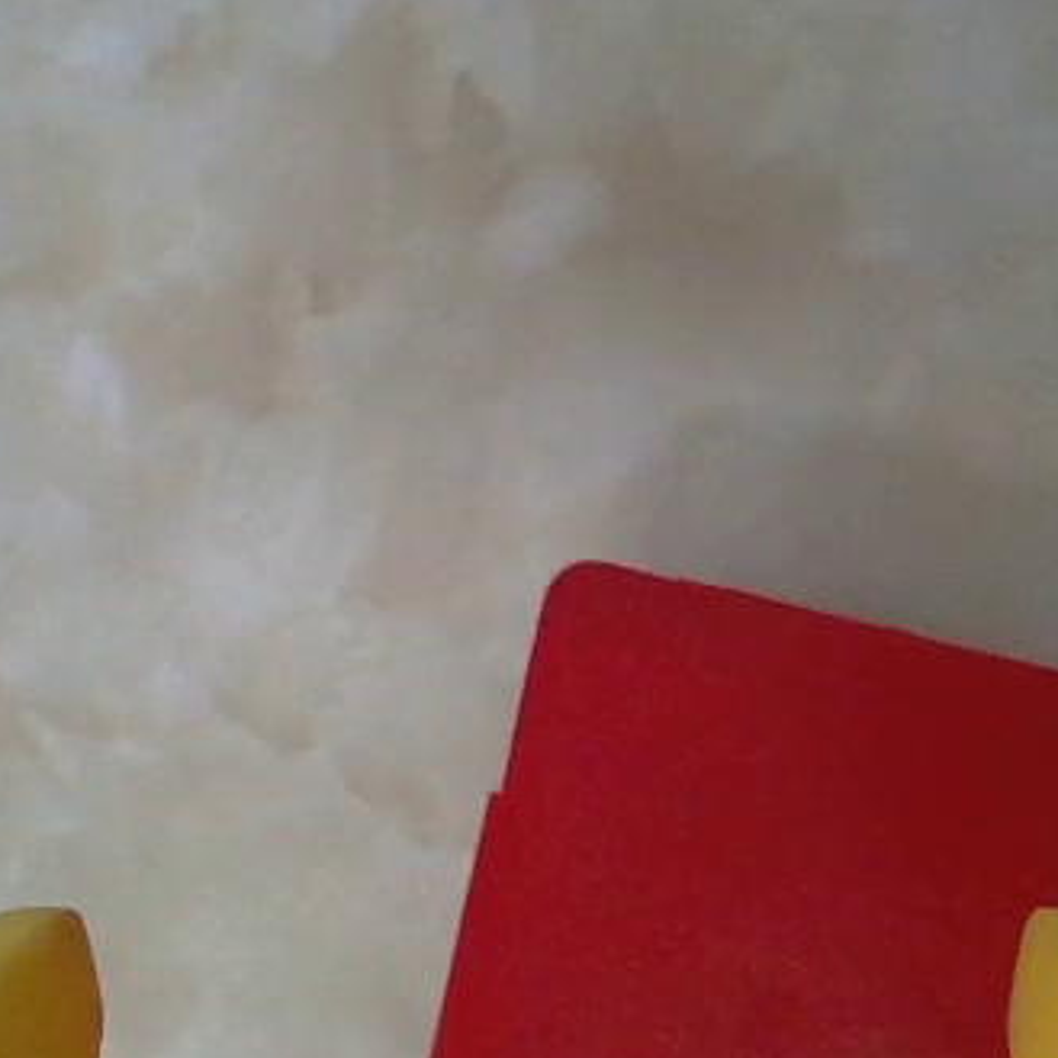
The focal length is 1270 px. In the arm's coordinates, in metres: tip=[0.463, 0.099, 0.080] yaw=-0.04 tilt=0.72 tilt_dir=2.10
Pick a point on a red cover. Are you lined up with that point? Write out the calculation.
Red cover: at (783, 828)
Going straight down, the gripper lands at: (739, 882)
Gap right in the picture: about 0.006 m
Gap up in the picture: about 0.006 m
Picture right, in the arm's axes = (cos(yaw), sin(yaw)) = (cos(-0.04), sin(-0.04)) = (0.999, -0.040)
Picture up, in the arm's axes = (-sin(yaw), cos(yaw)) = (0.040, 0.999)
Move = gap right * picture right + gap up * picture up = 0.006 * (0.999, -0.040) + 0.006 * (0.040, 0.999) = (0.006, 0.006) m
Goal = tip + move = (0.463, 0.099) + (0.006, 0.006) = (0.469, 0.105) m
Length of the move = sqrt(0.006^2 + 0.006^2) = 0.008 m
Lined up (within 0.02 m)? 0.008 < 0.02, so yes
